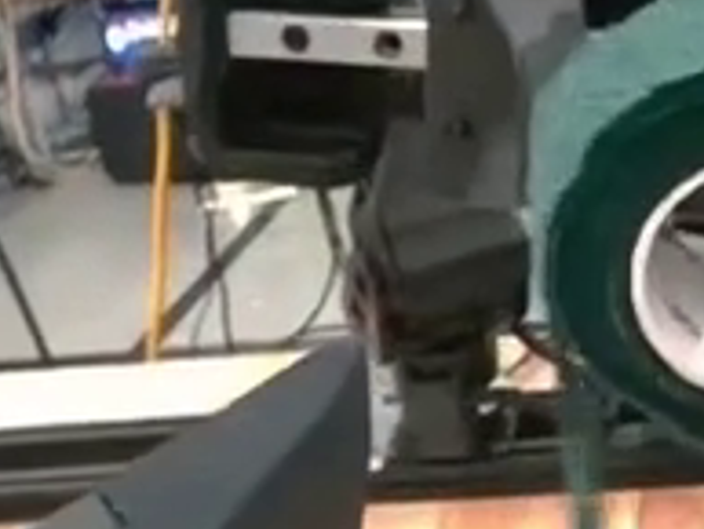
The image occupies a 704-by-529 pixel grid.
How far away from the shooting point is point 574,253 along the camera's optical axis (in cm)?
13.1

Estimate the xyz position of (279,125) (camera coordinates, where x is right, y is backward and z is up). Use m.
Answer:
(-0.015, -0.267, 0.031)

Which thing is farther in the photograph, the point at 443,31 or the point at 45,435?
the point at 45,435

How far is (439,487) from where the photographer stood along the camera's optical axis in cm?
61.6

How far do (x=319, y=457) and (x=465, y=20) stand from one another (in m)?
0.150

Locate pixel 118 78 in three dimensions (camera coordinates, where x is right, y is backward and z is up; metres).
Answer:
(-0.820, -4.391, 0.676)

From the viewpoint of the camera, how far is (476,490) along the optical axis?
24.05 inches

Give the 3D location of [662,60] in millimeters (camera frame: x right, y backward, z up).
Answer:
(35, -129, 23)

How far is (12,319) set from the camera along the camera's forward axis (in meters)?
3.467

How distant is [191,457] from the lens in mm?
80

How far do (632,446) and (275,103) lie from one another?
38.1 centimetres

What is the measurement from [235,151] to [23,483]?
478 mm

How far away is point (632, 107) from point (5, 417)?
71.3cm

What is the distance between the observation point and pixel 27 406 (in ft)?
2.623

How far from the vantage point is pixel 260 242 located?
3.605 metres

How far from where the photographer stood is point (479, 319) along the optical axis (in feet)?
1.928

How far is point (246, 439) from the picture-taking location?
0.271 ft

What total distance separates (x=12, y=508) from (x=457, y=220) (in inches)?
12.12
